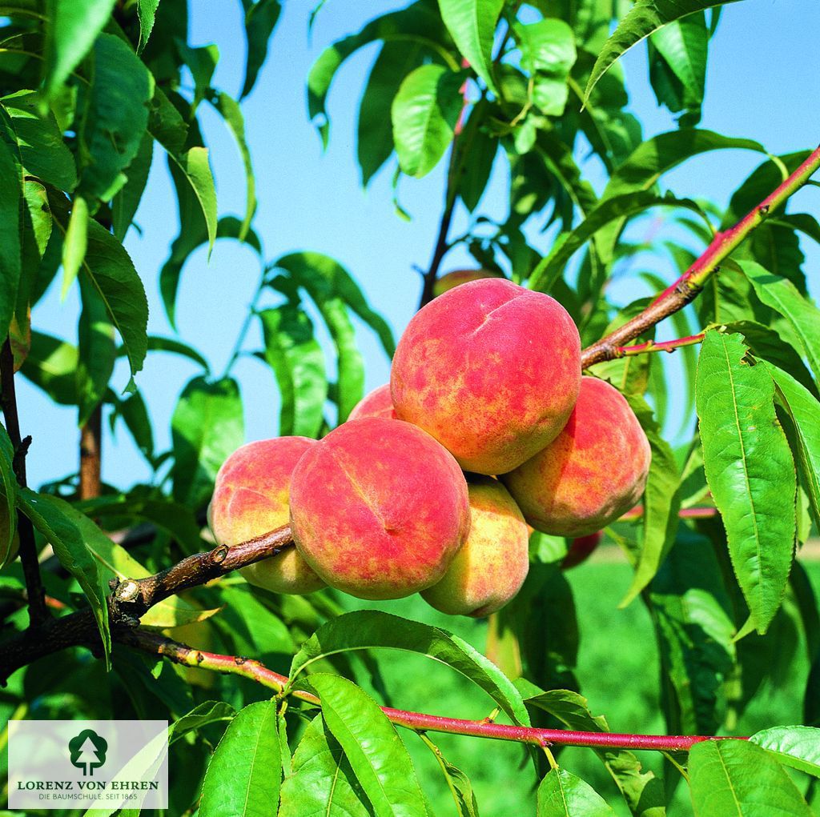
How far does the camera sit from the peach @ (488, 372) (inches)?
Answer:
20.1 inches
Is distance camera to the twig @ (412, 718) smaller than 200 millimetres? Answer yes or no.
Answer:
no
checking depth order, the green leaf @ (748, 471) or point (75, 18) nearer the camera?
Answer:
point (75, 18)
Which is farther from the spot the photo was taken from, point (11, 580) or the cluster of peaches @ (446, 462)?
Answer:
point (11, 580)
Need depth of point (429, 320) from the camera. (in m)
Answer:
0.536 metres
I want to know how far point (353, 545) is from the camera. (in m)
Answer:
0.492 metres
